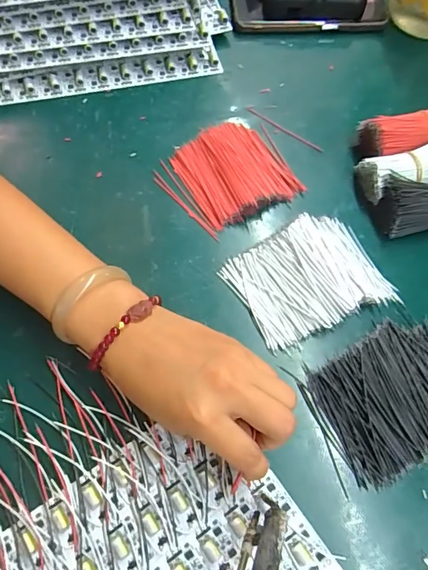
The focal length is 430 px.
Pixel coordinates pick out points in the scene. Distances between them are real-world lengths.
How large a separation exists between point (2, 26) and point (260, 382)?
0.388 meters

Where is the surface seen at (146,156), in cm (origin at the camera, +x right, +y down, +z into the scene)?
(-6.1, -11.6, 39.3)

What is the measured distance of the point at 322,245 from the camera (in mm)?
347

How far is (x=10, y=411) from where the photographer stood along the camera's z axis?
291 mm

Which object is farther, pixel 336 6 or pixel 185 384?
pixel 336 6

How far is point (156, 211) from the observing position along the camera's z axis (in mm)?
370

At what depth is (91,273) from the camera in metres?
0.271

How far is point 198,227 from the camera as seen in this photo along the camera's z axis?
364 mm

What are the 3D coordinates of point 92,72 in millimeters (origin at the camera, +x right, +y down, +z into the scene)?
(-119, -208, 427)

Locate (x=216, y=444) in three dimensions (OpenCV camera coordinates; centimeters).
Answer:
(0.1, 9.0, 23.6)

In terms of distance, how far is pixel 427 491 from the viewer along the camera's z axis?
28.8cm

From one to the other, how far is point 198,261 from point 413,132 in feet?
0.723

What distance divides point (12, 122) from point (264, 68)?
0.252 meters

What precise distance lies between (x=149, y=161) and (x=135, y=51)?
4.60 inches

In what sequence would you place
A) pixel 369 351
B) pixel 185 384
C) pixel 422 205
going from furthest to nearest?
pixel 422 205 > pixel 369 351 > pixel 185 384

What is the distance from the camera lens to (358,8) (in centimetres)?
45.7

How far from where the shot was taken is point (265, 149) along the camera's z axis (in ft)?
1.294

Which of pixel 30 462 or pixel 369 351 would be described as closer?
pixel 30 462

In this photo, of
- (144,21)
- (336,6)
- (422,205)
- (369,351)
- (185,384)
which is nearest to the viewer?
(185,384)

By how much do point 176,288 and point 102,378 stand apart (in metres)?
0.091

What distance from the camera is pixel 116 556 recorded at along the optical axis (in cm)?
25.9

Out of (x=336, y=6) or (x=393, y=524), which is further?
(x=336, y=6)

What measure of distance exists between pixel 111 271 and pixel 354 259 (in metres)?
0.196
